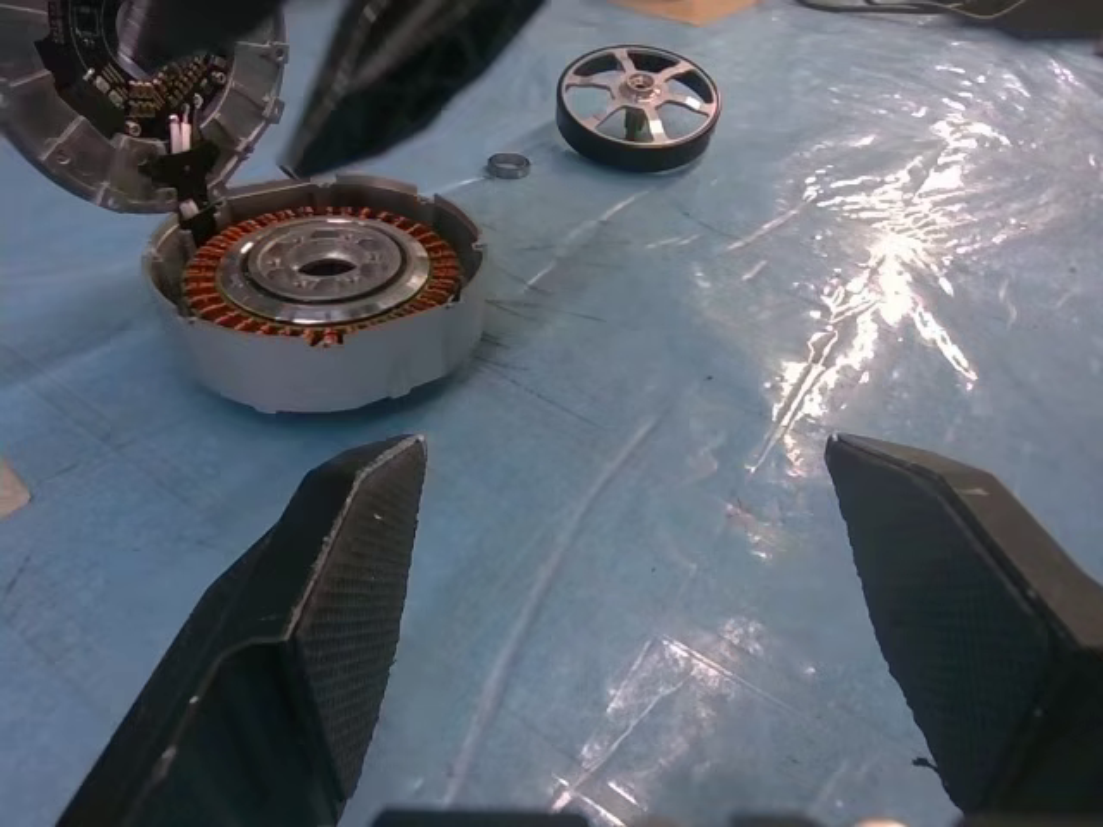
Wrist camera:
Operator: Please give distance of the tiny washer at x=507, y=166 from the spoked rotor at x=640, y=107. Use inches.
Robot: About 2.9 in
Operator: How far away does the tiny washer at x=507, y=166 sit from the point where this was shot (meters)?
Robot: About 0.318 m
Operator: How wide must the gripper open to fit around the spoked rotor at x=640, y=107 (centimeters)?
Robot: About 8.1 cm
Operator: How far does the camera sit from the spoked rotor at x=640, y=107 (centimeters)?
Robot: About 33.0 cm
